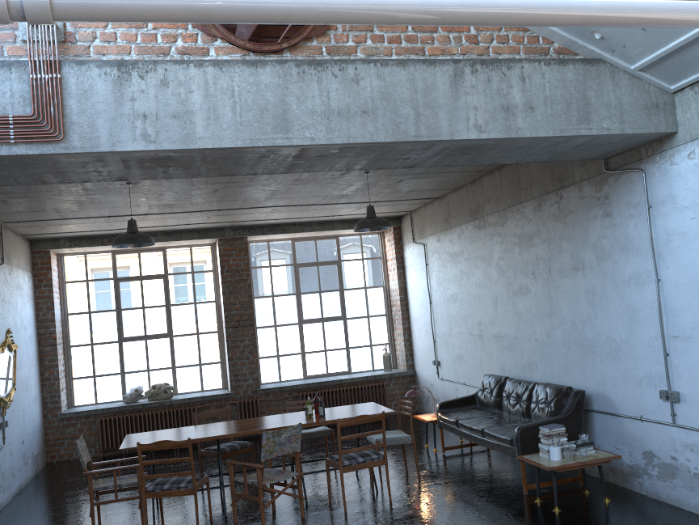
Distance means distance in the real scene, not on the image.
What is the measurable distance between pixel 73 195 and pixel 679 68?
23.0ft

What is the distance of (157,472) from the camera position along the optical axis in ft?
35.5

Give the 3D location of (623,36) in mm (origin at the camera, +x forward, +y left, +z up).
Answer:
(5779, -2231, 1836)

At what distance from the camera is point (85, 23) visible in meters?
5.30

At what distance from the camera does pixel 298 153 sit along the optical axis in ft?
18.9

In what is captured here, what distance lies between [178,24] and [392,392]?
9.87 meters

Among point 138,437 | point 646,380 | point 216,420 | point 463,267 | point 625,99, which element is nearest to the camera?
point 625,99

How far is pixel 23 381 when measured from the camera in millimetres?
11362

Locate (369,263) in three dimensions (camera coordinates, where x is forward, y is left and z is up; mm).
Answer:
(14986, -425, -17)

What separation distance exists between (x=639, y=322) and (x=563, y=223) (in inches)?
66.1

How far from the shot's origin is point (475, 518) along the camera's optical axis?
22.7ft

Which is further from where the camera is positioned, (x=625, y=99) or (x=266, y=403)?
(x=266, y=403)

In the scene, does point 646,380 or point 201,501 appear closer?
point 646,380

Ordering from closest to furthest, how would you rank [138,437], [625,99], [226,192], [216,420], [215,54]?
[215,54] → [625,99] → [138,437] → [226,192] → [216,420]

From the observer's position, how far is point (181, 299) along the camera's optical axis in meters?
14.1

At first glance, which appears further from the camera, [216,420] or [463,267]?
[216,420]

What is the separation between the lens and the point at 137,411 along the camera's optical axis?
13.0m

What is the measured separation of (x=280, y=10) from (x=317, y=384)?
11.8 metres

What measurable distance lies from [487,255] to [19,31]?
6960mm

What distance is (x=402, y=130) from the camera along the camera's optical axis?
5.67 m

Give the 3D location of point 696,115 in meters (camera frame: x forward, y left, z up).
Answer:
(6.02, -2.96, 1.25)

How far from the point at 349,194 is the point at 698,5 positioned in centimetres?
853

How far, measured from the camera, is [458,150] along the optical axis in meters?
6.22
